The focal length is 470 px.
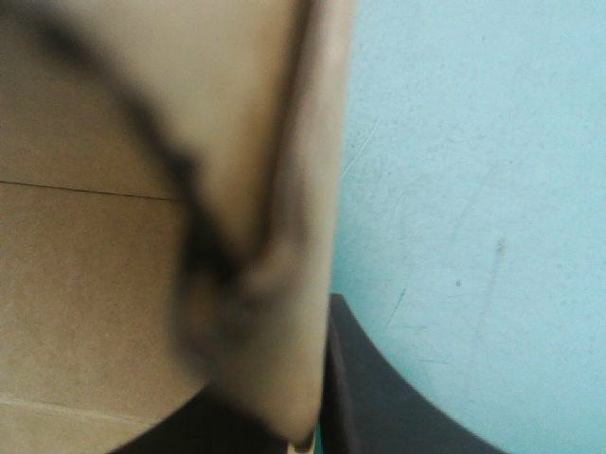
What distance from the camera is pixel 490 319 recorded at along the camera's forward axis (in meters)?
0.31

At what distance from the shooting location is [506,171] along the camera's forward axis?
0.32m

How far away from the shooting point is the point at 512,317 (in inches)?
12.19

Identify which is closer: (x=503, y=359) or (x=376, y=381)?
(x=376, y=381)

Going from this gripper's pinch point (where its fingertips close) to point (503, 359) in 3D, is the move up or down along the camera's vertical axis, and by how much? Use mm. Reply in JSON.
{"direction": "down", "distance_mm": 69}

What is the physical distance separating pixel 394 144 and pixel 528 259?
0.384 feet

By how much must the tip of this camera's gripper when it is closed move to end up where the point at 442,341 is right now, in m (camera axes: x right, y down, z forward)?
(0.092, 0.058, 0.188)

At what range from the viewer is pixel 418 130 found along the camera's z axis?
32.1 cm

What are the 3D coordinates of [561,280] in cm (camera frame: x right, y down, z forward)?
(17.0, 5.0, 31.0)

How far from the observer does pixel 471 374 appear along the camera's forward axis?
0.31 m

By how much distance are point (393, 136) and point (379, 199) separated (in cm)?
4.4

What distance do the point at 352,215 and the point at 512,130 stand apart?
0.12 meters

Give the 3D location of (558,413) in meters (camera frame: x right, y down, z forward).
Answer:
(0.165, 0.135, 0.304)

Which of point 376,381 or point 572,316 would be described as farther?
point 572,316

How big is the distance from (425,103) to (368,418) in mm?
283

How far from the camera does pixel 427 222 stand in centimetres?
31.7

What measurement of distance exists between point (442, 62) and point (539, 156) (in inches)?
3.57

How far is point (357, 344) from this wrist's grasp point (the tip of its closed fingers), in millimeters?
31

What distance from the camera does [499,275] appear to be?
1.024ft

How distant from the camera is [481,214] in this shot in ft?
1.03

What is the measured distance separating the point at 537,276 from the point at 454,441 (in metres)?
0.28

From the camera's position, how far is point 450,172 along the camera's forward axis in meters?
0.32

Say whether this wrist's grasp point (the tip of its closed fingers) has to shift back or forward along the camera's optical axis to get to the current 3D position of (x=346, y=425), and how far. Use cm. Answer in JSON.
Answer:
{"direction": "back", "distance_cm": 5.6}

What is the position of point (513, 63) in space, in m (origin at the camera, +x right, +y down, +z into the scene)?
(0.145, -0.097, 0.322)
